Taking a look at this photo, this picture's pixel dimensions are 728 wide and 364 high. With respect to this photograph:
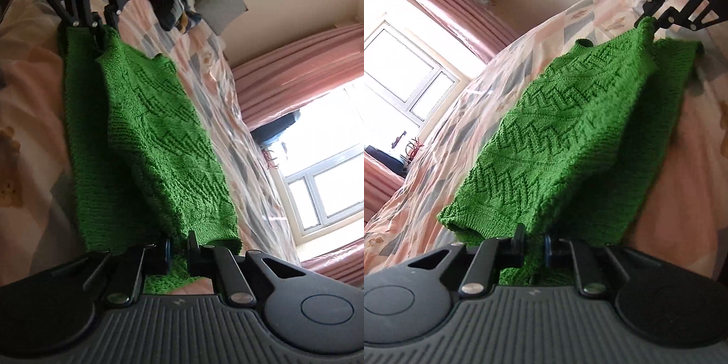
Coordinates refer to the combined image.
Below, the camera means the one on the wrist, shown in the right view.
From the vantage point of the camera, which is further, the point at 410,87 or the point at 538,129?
the point at 410,87

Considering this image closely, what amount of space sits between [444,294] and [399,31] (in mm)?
3248

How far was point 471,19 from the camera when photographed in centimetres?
151.5

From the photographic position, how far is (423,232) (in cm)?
42.1

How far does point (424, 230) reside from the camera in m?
0.425

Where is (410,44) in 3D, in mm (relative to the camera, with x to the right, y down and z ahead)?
(-1789, -1843, 1863)

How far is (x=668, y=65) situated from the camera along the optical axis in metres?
0.170

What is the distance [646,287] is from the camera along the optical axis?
0.057 metres

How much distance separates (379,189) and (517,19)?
7.544 ft

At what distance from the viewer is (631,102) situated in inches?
5.59

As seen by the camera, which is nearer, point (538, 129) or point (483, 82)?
point (538, 129)

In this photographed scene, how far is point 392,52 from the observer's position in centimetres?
176.7

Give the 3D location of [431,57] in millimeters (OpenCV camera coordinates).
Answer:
(-1512, -1672, 2114)

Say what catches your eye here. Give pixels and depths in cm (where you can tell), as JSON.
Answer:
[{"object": "green knit sweater", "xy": [567, 134], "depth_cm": 21.0}, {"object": "bright window", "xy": [390, 73]}, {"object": "pastel patchwork bedspread", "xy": [449, 156], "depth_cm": 65.5}]

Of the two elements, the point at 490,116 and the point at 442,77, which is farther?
the point at 442,77

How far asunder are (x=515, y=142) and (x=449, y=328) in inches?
9.26

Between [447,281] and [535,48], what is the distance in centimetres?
71.5

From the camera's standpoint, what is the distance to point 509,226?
0.668 feet
